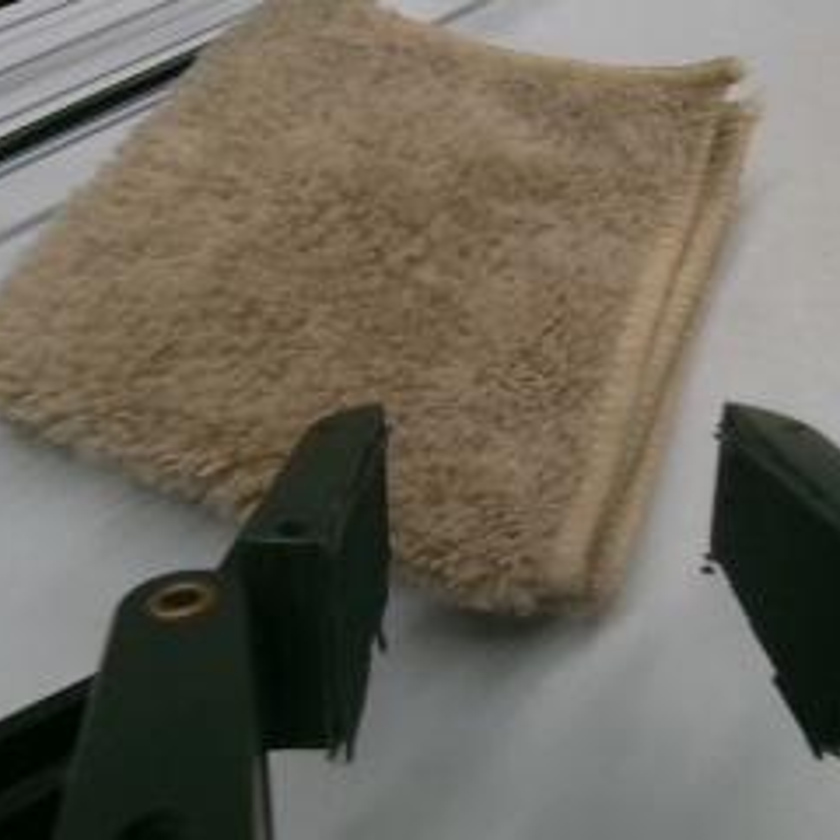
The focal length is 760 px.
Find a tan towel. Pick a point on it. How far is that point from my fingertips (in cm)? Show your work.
Where the fingertips would meet: at (538, 470), depth ≈ 11.4 cm
Tan towel: at (397, 222), depth ≈ 15.3 cm
Forward = object depth − fingertip depth = 15.3 − 11.4 = 3.9 cm
Right of the fingertips ≈ -2.5 cm
Down from the fingertips ≈ -4.7 cm
Distance = √(forward² + right² + down²) = √(3.9² + (-2.5)² + (-4.7)²) = 6.6 cm
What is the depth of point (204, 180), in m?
0.153
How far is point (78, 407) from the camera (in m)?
0.129
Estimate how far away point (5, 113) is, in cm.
19.4
